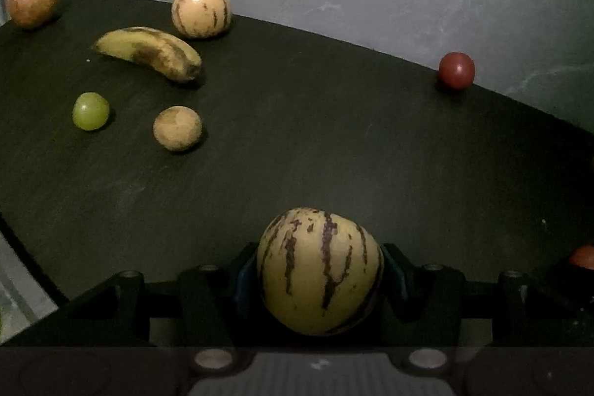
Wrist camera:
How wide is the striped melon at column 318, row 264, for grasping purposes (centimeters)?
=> about 4.6 cm
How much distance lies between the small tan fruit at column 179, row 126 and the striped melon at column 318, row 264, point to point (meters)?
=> about 0.122 m
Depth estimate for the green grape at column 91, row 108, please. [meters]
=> about 0.203 m
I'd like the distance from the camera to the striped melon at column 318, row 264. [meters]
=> about 0.120 m
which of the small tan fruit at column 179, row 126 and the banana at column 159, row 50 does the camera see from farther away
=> the banana
